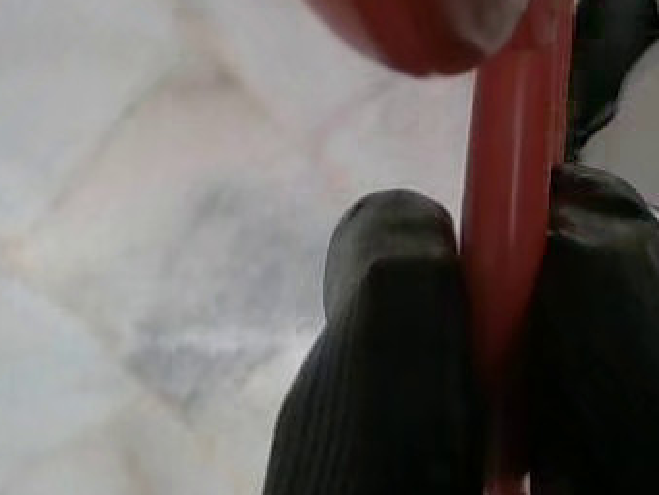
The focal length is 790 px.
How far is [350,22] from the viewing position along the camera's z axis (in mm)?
73

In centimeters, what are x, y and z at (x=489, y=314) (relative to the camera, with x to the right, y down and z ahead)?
(1.5, 0.6, 7.2)

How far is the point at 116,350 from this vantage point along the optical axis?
73.3 centimetres

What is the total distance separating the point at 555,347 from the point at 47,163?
682 millimetres

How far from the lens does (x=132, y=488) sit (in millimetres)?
773

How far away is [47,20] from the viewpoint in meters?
0.652

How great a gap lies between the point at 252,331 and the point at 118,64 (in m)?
0.250

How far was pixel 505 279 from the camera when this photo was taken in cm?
7.2

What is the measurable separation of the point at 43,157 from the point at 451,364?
0.681m

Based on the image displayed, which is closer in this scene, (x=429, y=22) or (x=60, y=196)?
(x=429, y=22)

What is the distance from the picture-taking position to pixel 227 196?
0.670m

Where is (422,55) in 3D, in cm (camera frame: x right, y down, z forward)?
(0.9, -1.8, 7.2)

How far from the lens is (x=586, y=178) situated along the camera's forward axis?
0.085m

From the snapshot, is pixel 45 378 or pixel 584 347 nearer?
pixel 584 347

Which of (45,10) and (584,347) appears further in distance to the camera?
(45,10)

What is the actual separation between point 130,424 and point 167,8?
0.371 meters

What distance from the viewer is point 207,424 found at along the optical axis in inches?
29.08

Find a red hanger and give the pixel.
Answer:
(515,115)
